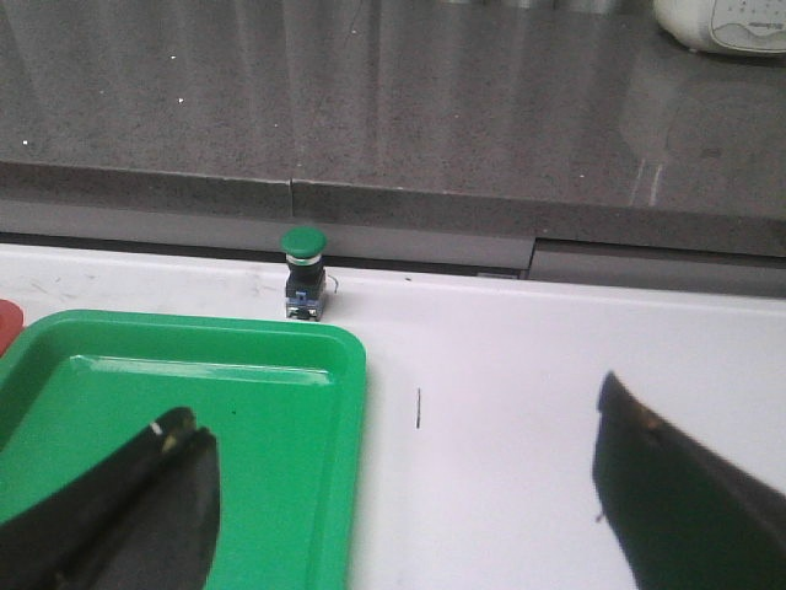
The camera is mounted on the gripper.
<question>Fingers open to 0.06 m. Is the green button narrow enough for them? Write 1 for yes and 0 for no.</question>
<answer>1</answer>
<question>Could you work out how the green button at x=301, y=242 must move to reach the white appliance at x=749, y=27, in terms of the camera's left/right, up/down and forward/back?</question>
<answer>Right 0.547 m, up 0.302 m and forward 0.309 m.</answer>
